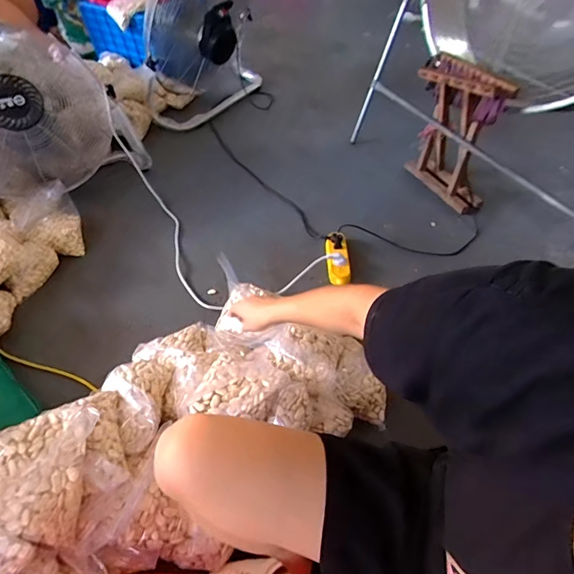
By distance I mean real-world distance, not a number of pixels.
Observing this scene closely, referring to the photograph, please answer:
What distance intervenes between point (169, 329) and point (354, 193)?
0.724m

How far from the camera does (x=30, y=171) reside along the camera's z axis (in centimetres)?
124.4

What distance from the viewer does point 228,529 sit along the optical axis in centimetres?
42.5

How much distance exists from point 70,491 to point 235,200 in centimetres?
90.9

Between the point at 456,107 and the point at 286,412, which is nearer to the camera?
the point at 286,412

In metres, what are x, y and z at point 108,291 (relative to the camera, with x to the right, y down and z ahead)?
(-0.490, 0.012, 1.090)

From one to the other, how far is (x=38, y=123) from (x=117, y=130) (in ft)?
0.743

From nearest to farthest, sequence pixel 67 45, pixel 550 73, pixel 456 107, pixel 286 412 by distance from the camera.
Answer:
pixel 286 412, pixel 550 73, pixel 456 107, pixel 67 45

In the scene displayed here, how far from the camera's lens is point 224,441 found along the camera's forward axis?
427 mm

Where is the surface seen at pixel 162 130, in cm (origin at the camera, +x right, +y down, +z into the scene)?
(-50.1, -62.9, 160.3)

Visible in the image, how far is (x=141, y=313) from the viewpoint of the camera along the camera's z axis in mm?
1043

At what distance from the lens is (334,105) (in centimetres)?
154.4

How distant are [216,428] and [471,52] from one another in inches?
44.95

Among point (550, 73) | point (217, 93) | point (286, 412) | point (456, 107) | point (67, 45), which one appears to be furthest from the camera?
point (67, 45)

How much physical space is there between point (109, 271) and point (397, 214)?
0.860 metres

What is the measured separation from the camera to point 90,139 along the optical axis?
1377 mm

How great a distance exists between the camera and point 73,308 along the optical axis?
3.467ft

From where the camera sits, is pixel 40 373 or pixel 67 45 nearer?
pixel 40 373

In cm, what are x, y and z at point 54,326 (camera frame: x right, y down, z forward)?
(-59.8, 10.3, 102.5)

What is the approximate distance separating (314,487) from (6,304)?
3.233 feet

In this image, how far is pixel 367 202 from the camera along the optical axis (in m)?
1.258

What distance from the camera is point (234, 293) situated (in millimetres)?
964

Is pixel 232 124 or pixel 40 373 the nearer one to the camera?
pixel 40 373
